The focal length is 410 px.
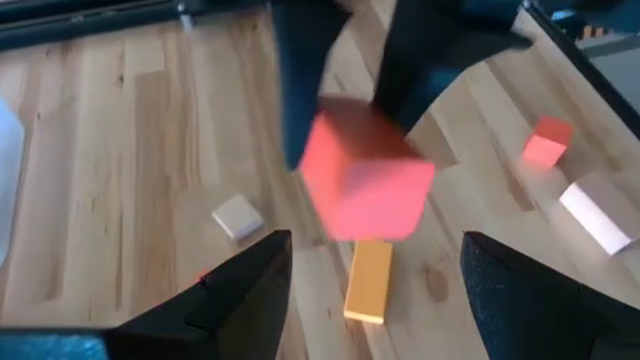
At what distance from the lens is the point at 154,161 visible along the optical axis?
15.51 inches

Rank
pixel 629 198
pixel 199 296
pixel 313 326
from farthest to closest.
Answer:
pixel 629 198, pixel 313 326, pixel 199 296

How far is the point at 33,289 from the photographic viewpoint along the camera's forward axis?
1.091ft

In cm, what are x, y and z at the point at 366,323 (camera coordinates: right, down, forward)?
(3.5, 10.7, 30.0)

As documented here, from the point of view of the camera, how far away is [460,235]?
1.088 ft

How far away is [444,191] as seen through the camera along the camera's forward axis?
1.164 ft

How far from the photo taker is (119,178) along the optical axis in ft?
1.268

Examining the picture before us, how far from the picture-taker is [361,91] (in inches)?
16.78

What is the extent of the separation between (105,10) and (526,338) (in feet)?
1.896

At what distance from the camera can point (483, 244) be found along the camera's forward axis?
9.4 centimetres

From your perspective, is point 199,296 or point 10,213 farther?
point 10,213

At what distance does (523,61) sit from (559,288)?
0.437 meters

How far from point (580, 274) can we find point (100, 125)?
46.3 cm

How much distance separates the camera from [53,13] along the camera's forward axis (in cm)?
51.8

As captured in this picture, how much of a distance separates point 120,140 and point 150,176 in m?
0.059

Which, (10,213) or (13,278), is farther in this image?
(10,213)

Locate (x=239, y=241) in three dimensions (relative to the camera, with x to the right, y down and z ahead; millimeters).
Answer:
(-66, 52, 343)
